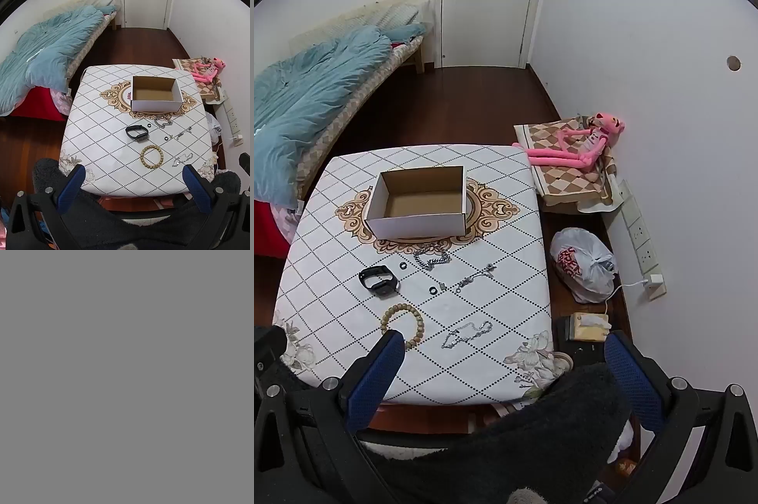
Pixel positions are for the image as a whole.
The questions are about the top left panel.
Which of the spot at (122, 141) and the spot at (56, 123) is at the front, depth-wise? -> the spot at (122, 141)
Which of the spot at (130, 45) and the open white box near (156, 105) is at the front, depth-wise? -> the open white box near (156, 105)
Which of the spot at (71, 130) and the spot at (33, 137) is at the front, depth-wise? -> the spot at (71, 130)
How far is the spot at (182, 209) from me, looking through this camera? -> around 10.8 inches
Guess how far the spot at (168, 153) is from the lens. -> around 14.2 inches
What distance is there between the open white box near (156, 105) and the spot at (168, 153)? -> around 6.6 inches
